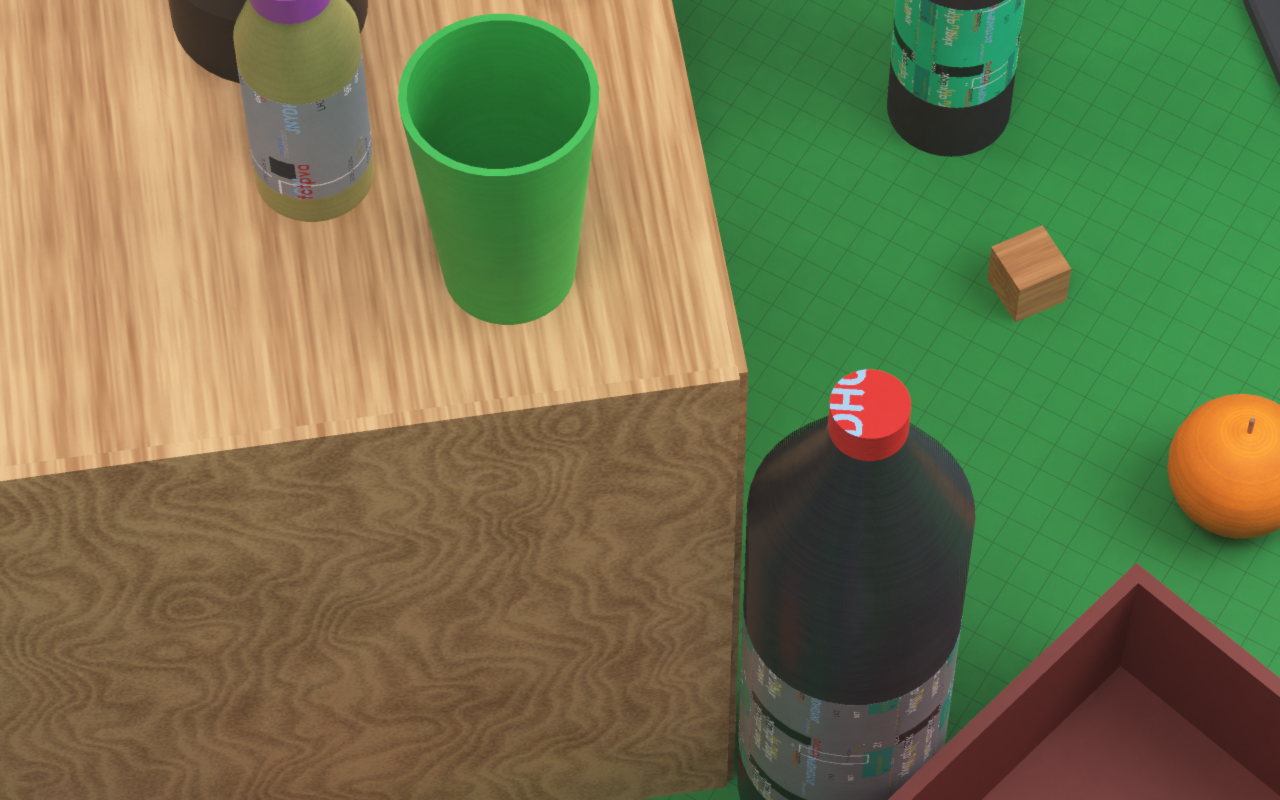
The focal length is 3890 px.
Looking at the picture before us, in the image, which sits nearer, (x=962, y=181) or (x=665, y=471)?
(x=665, y=471)

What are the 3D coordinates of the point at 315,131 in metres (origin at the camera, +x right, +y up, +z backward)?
(-0.117, 0.097, -1.400)

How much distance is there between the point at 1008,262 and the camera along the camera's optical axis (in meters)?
1.80

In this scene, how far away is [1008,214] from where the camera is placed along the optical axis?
1.85 m

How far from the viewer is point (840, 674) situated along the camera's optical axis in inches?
59.86

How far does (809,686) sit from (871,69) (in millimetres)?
456

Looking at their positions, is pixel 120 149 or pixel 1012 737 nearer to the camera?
pixel 120 149

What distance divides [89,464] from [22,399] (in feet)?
0.13

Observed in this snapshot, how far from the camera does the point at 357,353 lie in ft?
4.65

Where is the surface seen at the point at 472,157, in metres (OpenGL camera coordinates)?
(-0.061, 0.088, -1.413)

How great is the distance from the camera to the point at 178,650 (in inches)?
59.61

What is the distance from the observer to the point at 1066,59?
1900mm

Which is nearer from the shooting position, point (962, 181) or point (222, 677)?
point (222, 677)

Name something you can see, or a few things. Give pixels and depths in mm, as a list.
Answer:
- cup [502,121]: 1402 mm

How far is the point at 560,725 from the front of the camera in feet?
5.31

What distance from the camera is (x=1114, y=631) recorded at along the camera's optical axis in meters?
1.68

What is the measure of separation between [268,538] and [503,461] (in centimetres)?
9.5
